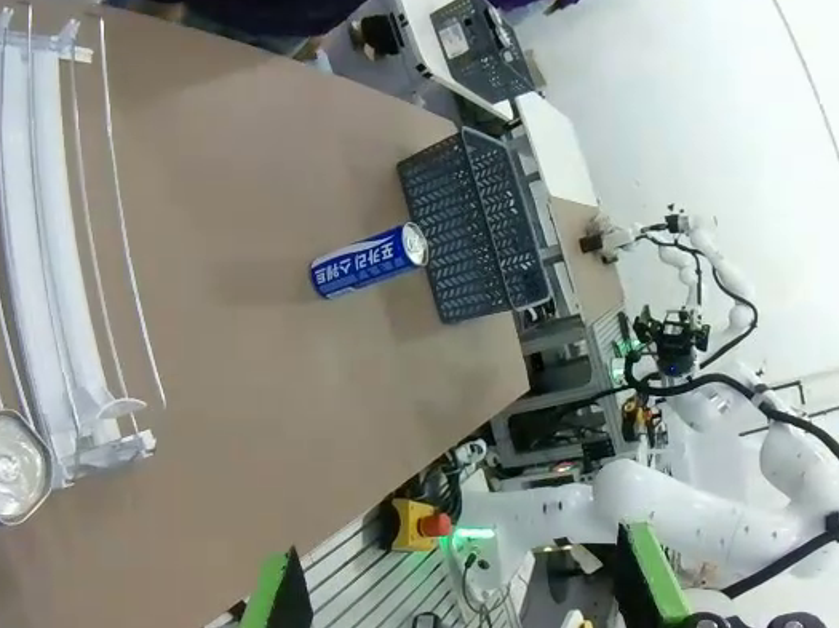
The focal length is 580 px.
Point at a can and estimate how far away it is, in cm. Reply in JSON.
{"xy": [395, 251], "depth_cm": 60.8}
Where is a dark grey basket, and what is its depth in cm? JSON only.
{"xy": [462, 184], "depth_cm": 82.6}
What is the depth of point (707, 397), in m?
1.125
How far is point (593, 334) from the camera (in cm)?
261.4
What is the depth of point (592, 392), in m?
2.633
